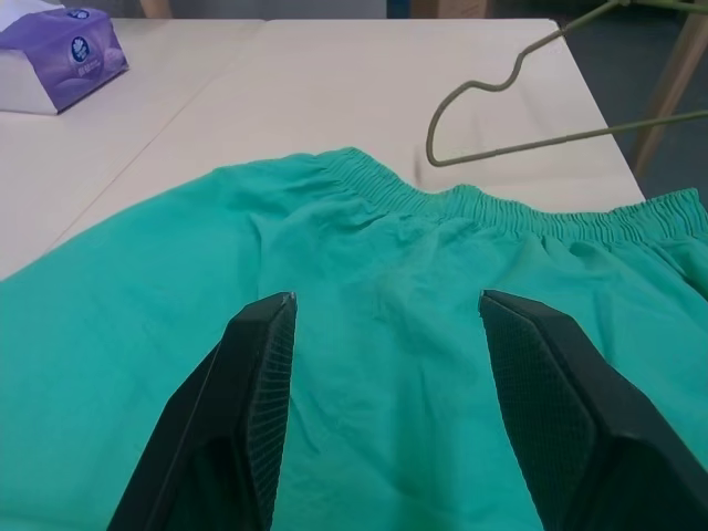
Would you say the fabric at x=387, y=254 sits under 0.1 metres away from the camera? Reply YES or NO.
NO
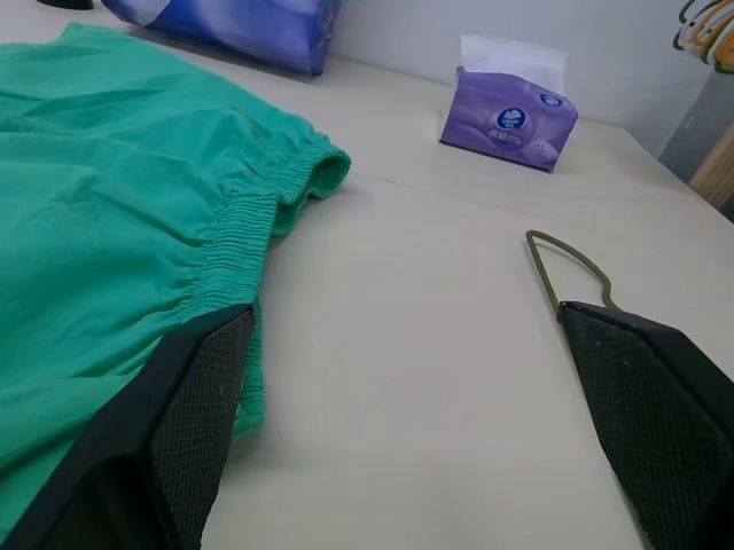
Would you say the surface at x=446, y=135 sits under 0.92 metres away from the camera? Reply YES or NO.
YES
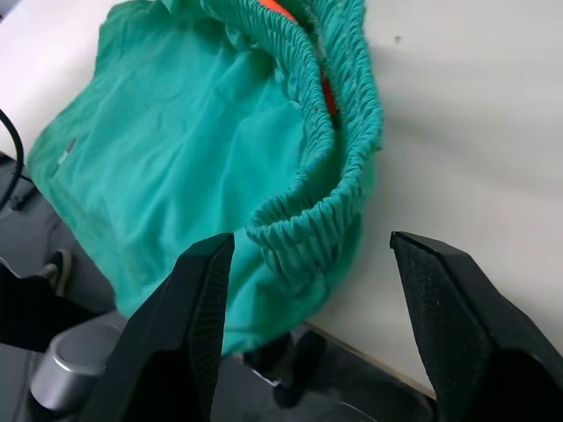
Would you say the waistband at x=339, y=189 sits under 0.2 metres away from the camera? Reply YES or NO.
YES
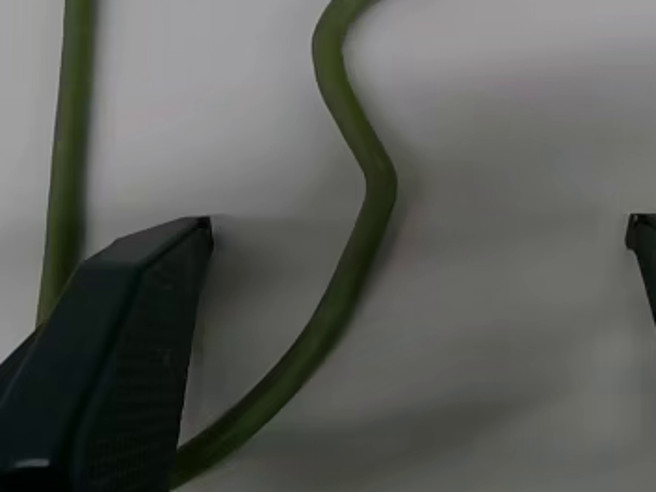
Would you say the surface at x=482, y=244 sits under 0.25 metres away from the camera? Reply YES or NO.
YES
